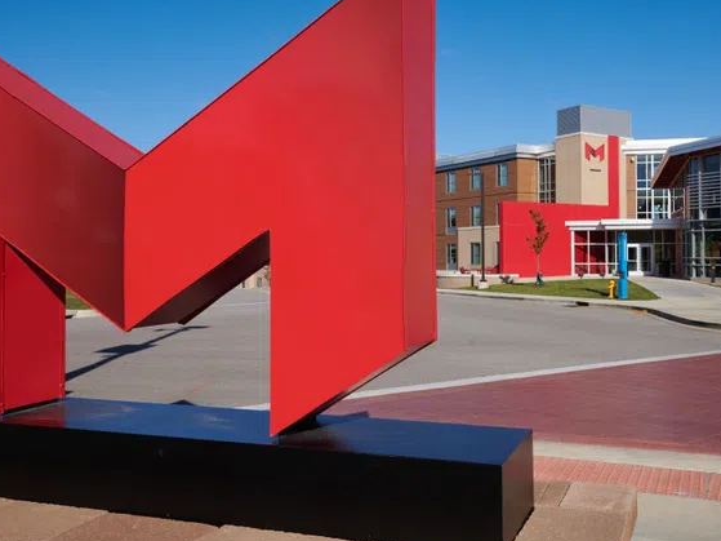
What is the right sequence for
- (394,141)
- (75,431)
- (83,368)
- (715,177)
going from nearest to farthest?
1. (394,141)
2. (75,431)
3. (83,368)
4. (715,177)

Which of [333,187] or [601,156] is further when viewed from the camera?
[601,156]

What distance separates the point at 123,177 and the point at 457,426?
2.49m

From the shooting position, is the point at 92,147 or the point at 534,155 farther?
the point at 534,155

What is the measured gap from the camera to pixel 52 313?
18.9ft

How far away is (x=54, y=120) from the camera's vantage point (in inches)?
202

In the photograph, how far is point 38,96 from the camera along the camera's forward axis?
5.55m

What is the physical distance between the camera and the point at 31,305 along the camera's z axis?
5570 millimetres

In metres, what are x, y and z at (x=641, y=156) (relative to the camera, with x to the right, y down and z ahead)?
(20.66, -8.34, 57.47)

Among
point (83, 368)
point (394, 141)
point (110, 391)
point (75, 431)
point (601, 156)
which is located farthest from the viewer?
point (601, 156)

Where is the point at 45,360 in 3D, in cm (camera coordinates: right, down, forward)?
(-214, 61, 571)

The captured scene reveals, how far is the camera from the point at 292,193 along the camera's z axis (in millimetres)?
4430

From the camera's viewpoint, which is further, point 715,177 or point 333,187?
point 715,177

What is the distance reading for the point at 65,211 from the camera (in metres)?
5.09

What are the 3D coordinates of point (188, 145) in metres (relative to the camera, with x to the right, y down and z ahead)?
(-0.99, -0.73, 4.74)

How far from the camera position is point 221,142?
4632mm

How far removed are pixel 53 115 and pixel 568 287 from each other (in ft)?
113

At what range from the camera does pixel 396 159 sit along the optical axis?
13.4ft

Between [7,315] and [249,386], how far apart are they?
6.09 metres

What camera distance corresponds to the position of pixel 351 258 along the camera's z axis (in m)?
4.25

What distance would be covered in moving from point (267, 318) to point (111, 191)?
1960 centimetres

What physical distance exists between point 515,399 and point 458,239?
51.0 meters

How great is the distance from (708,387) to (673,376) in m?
1.03
